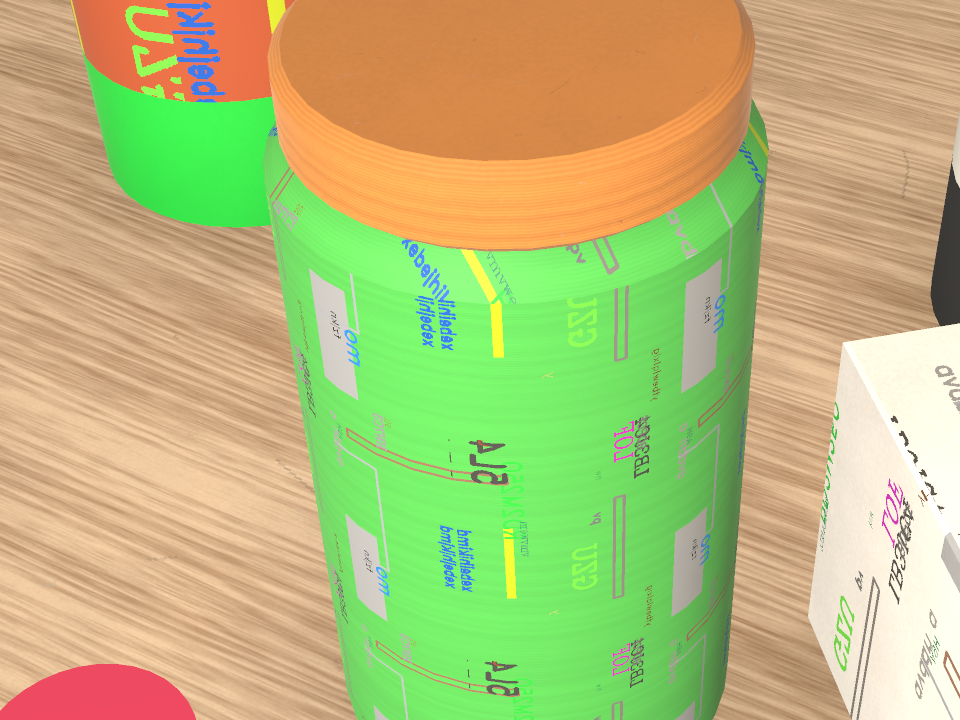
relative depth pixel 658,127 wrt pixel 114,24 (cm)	-20
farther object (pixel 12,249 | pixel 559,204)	pixel 12,249
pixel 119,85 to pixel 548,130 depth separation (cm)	22
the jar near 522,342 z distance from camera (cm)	23
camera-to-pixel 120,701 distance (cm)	23
